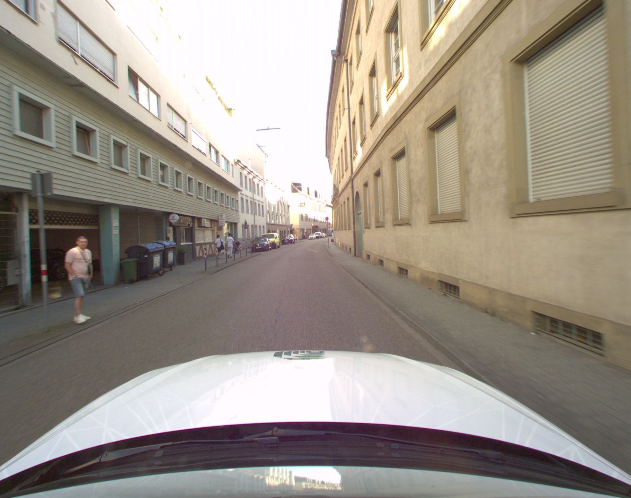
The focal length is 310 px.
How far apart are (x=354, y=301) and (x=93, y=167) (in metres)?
9.58

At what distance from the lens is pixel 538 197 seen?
14.9 feet

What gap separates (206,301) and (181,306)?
58 centimetres

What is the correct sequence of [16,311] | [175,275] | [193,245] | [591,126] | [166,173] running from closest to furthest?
[591,126] < [16,311] < [175,275] < [166,173] < [193,245]

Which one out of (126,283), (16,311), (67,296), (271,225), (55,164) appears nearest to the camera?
(16,311)

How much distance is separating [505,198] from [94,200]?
1164 cm

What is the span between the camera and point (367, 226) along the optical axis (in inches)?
609

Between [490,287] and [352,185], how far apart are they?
15250 millimetres

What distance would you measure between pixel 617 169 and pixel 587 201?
0.41m

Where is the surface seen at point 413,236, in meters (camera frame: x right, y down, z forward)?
(2.68, -0.35, 8.82)

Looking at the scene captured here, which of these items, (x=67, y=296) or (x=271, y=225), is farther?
(x=271, y=225)

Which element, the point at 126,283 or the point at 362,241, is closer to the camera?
the point at 126,283

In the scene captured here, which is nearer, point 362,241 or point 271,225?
point 362,241

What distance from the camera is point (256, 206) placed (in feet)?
140

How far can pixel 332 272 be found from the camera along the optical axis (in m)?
12.4

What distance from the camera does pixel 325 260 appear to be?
59.3 feet

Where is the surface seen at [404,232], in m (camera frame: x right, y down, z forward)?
(2.63, -0.50, 9.53)

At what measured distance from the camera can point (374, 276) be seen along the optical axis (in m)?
10.3

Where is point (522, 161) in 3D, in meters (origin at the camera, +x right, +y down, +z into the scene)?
(2.98, -1.26, 4.68)

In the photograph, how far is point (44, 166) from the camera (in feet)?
25.8

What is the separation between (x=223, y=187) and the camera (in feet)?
88.3

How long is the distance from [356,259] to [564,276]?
13840 millimetres

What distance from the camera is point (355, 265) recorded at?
549 inches
